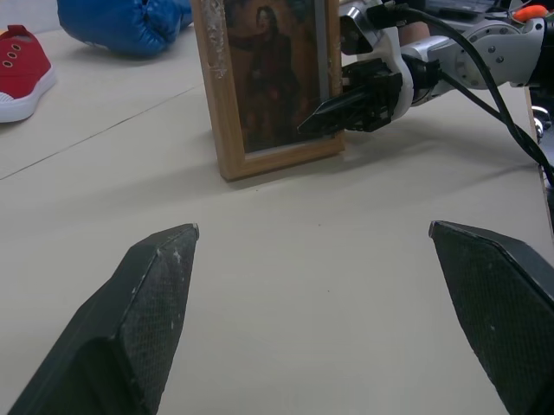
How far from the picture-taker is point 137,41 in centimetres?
49.4

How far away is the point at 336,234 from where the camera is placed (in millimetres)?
243

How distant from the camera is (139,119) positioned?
1.233 ft

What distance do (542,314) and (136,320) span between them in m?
0.073

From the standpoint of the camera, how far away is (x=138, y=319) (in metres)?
0.063

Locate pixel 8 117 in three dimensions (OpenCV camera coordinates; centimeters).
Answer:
(-28.2, -9.6, 35.3)

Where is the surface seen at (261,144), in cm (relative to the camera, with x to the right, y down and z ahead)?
(-1.3, -5.3, 28.4)

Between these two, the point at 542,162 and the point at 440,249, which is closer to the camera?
the point at 440,249

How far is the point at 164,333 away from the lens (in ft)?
0.241

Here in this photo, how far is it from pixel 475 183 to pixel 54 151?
387mm

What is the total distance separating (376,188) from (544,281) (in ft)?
0.752

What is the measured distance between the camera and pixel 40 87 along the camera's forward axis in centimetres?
40.4

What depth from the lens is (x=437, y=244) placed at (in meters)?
0.097

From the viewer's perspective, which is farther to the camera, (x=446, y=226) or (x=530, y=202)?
(x=530, y=202)

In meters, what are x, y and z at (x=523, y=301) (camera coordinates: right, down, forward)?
(0.047, 0.018, 0.065)

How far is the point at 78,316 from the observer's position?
60mm

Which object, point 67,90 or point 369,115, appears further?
point 67,90

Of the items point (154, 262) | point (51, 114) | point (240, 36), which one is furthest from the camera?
point (51, 114)

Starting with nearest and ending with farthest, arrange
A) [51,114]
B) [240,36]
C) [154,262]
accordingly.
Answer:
1. [154,262]
2. [240,36]
3. [51,114]

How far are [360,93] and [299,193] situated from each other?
0.308 ft

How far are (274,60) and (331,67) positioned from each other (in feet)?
0.154

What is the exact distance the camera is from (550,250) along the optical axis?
225mm

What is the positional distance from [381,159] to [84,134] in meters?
0.301
